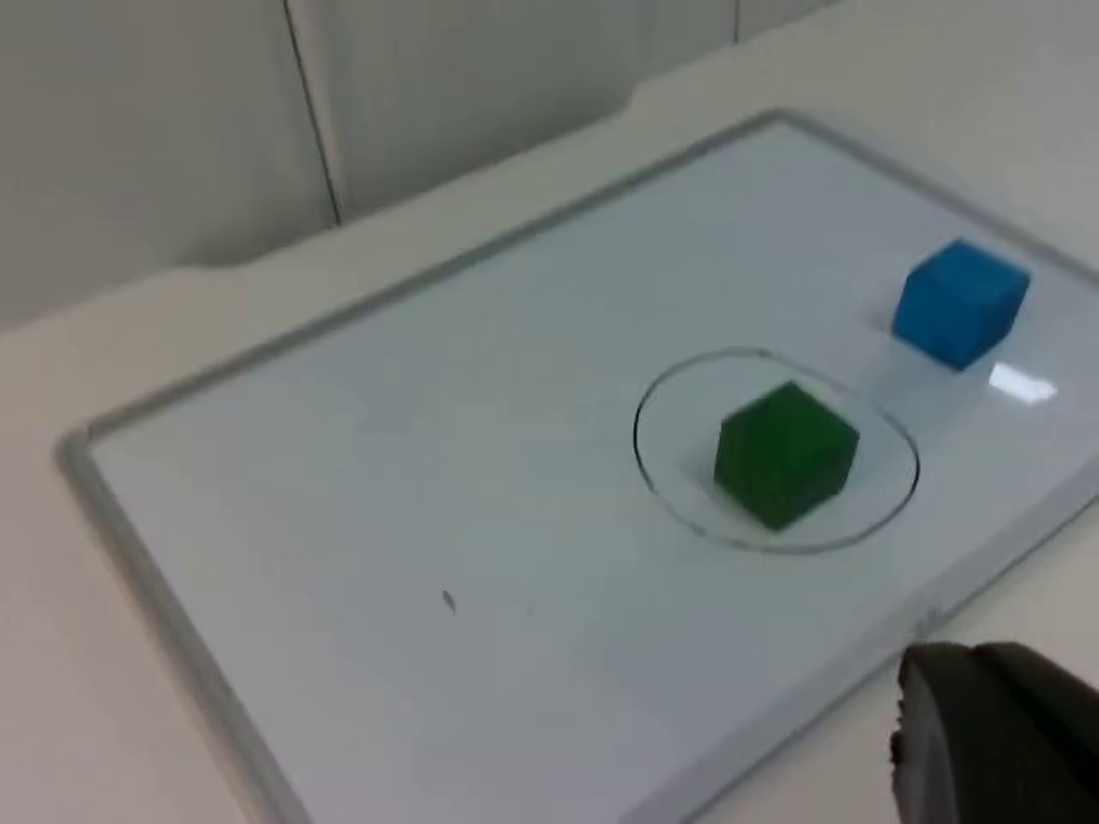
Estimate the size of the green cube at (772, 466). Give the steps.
Real size ≈ 6.3 cm
Edges: (741, 503), (825, 405)
Apparent size = √((825 - 741)² + (503 - 405)²) = 129 px
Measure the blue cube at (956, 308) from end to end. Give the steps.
Real size ≈ 6.4 cm
Edges: (933, 356), (985, 252)
Apparent size = √((985 - 933)² + (356 - 252)²) = 116 px
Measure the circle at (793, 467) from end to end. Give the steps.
Real size ≈ 15.2 cm
Edges: (641, 401), (899, 514)
Apparent size = √((899 - 641)² + (514 - 401)²) = 282 px
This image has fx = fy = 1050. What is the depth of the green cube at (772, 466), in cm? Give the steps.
Depth = focal length × real size / apparent size = 1050 × 6.3 / 129 = 51.3 cm
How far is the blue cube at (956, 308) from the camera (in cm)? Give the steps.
Depth = focal length × real size / apparent size = 1050 × 6.4 / 116 = 57.9 cm
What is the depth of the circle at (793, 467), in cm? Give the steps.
Depth = focal length × real size / apparent size = 1050 × 15.2 / 282 = 56.6 cm
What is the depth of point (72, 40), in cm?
59.1
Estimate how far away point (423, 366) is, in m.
0.63
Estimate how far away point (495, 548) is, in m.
0.53
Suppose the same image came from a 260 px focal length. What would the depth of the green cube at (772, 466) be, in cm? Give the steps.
Depth = focal length × real size / apparent size = 260 × 6.3 / 129 = 12.7 cm
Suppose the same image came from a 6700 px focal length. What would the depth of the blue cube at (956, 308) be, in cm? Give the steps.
Depth = focal length × real size / apparent size = 6700 × 6.4 / 116 = 369.7 cm
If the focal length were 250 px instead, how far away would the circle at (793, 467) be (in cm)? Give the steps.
Depth = focal length × real size / apparent size = 250 × 15.2 / 282 = 13.5 cm
